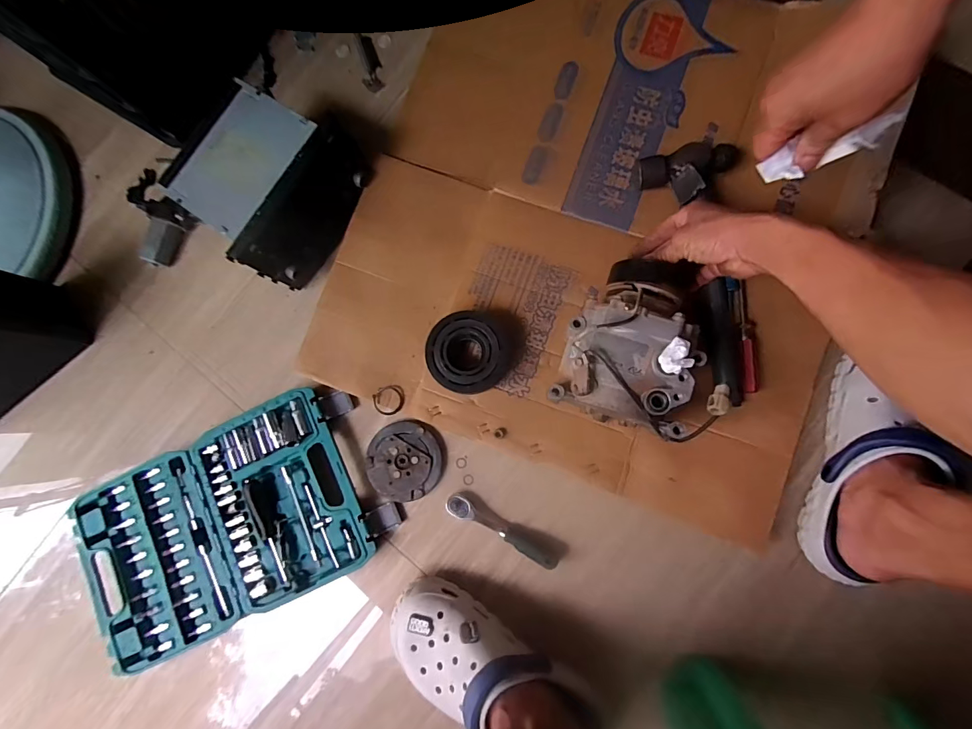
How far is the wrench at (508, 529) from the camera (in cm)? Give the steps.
Opposite edges: (448, 498), (559, 561)
Real size across the view ≈ 15.9 cm
Size in the image = √((559 - 448)² + (561 - 498)²) = 128 px
Focal length ≈ 420 px
Depth = focal length · real size / size in the image = 420 · 15.9 / 128 = 52.2 cm
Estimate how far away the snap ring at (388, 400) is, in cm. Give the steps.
Opposite edges: (371, 399), (405, 399)
Real size across the view ≈ 4.5 cm
Size in the image = 405 - 371 = 34 px
Depth = focal length · real size / size in the image = 420 · 4.5 / 34 = 55.6 cm
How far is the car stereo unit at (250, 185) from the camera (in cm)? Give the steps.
Opposite edges: (192, 142), (336, 250)
Real size across the view ≈ 23.6 cm
Size in the image = √((336 - 192)² + (250 - 142)²) = 180 px
Depth = focal length · real size / size in the image = 420 · 23.6 / 180 = 55.1 cm
